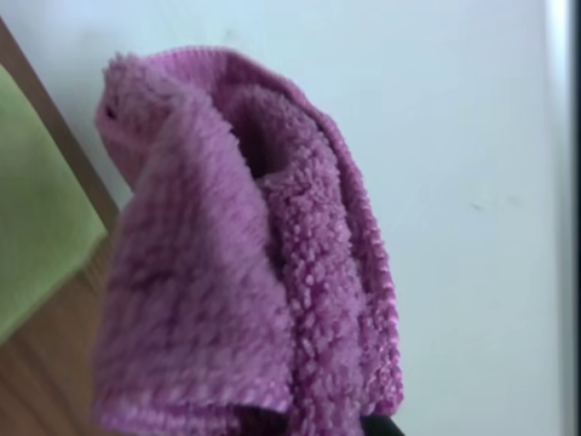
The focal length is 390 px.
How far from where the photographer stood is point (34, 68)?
0.987 feet

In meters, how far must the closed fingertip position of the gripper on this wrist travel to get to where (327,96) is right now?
0.25

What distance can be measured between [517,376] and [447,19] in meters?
0.37

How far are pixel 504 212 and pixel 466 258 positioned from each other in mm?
54

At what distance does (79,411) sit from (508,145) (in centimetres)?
38.2

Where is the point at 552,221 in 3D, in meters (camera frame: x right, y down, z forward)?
(0.232, 0.003, 0.336)

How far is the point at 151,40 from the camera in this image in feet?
0.97

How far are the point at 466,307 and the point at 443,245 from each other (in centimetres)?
7.8

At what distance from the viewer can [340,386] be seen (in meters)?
0.07

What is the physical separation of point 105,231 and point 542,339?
42.9 cm

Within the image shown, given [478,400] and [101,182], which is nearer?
[101,182]

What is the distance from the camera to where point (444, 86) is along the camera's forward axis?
11.70 inches

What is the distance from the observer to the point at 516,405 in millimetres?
440

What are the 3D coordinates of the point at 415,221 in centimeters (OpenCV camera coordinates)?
(11.3, 0.3, 34.9)

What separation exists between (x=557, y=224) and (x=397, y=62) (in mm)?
204

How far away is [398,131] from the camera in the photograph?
315 millimetres

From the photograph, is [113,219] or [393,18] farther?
[113,219]

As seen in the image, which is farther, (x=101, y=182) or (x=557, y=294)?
(x=557, y=294)

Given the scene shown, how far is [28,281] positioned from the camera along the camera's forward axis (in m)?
0.24

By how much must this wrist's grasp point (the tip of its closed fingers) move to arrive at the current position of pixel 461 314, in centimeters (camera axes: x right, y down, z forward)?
(17.1, 6.4, 29.5)

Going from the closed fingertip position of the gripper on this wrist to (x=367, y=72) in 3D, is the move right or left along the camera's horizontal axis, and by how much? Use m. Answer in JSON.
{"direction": "right", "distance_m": 0.056}

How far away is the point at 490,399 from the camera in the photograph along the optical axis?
440 millimetres

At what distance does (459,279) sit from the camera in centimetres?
37.1

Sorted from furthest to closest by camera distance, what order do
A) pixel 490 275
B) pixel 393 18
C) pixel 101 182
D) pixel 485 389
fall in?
pixel 485 389
pixel 490 275
pixel 101 182
pixel 393 18

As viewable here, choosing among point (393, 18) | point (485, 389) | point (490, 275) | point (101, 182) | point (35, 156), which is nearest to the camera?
point (35, 156)

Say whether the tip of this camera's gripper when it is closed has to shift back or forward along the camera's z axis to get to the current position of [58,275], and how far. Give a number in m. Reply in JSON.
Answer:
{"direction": "forward", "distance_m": 0.160}

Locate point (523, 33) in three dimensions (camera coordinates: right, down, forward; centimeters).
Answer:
(17.0, -13.4, 27.7)
